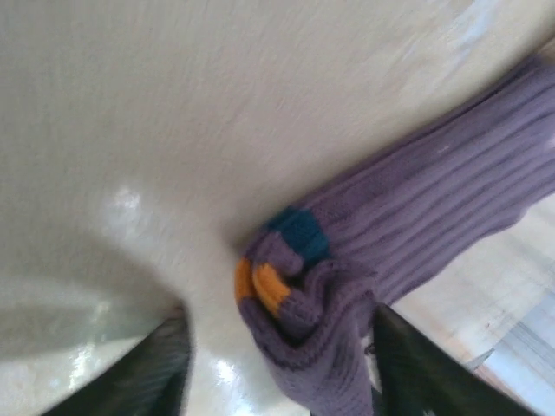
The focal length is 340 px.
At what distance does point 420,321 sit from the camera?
22.9 centimetres

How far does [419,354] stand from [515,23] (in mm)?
95

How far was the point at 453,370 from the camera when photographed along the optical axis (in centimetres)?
6.0

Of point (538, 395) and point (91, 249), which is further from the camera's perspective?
point (538, 395)

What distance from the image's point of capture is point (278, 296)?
81 mm

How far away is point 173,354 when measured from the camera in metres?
0.074

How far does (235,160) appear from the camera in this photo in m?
0.074

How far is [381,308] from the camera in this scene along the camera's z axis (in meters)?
0.086

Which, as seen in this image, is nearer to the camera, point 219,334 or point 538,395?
point 219,334

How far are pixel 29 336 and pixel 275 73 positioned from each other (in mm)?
77

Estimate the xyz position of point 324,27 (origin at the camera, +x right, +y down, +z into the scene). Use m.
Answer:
(0.010, -0.035, 0.066)

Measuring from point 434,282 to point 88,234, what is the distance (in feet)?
0.604

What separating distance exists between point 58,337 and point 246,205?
5.3 centimetres

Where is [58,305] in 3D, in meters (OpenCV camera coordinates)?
(-0.047, 0.022, 0.072)

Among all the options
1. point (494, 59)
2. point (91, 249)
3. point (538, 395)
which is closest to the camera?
point (91, 249)

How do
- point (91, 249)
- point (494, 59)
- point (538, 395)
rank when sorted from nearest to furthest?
1. point (91, 249)
2. point (494, 59)
3. point (538, 395)

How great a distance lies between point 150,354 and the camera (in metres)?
0.068

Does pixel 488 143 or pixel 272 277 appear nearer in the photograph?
pixel 272 277

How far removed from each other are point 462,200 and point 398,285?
0.131ft

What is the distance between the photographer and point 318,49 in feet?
0.225

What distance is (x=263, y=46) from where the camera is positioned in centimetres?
6.2

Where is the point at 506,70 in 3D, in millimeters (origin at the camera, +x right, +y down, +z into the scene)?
(75, -44, 108)

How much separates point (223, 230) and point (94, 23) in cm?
5.0
